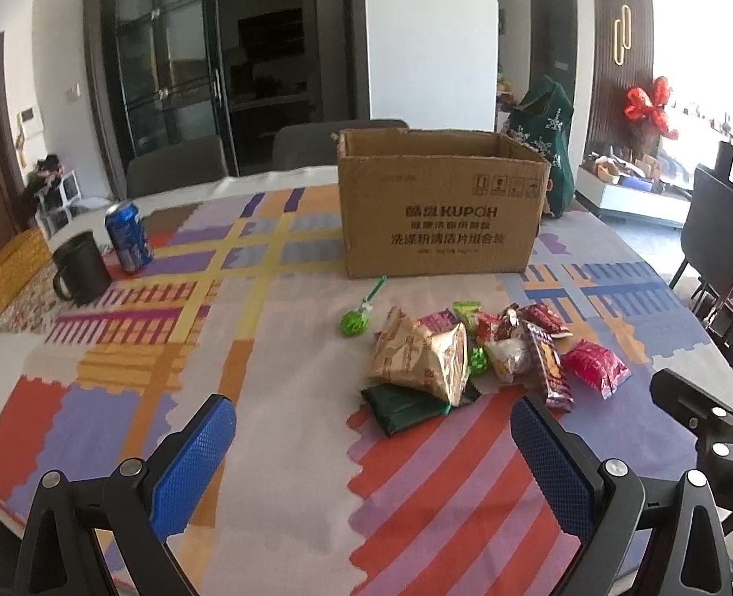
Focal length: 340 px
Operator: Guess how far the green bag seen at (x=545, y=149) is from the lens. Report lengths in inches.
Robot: ~17.7 in
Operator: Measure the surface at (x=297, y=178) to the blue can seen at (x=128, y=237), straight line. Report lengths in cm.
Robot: ~41.6 cm
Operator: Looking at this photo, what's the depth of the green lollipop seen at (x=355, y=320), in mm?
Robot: ~306 mm
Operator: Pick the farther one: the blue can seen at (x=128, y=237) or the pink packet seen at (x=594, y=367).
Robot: The blue can
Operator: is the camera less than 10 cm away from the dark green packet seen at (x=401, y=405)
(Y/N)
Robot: N
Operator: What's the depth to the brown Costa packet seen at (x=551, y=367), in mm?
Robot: ~242 mm
